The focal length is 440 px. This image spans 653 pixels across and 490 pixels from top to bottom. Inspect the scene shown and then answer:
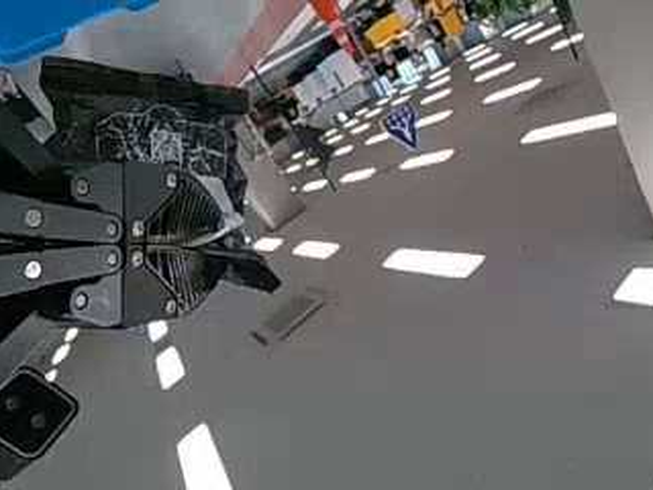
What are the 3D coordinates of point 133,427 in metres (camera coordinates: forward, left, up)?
(4.270, 1.789, -1.711)

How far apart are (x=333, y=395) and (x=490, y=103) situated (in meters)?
5.29

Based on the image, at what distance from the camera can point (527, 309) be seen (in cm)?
259.2

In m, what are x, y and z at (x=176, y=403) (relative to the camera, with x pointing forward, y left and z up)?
(4.182, 1.369, -1.459)

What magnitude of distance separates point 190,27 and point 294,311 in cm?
259.1

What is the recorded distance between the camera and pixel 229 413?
355.7 cm

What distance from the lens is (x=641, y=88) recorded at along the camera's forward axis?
2005mm

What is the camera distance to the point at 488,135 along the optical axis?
17.835 feet

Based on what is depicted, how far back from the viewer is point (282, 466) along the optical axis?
8.916ft

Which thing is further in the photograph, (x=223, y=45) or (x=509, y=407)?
(x=223, y=45)

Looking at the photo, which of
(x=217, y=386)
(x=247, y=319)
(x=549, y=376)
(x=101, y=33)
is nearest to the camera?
(x=549, y=376)

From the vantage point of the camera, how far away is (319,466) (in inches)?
99.95

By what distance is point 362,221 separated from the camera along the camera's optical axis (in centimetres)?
538.3

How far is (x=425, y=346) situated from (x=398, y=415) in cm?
54.0

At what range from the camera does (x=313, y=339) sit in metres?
3.76

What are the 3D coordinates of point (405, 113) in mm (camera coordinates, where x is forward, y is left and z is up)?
(4942, -897, 1494)

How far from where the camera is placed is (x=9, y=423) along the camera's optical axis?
277 mm

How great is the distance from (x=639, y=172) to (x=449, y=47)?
8.83 metres

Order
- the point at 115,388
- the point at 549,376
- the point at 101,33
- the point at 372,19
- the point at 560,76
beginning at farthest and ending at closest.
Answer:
1. the point at 372,19
2. the point at 560,76
3. the point at 115,388
4. the point at 101,33
5. the point at 549,376

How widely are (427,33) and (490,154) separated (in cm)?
611.7

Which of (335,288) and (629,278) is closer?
(629,278)

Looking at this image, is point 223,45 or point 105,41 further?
point 223,45

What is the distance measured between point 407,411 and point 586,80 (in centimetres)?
495.1
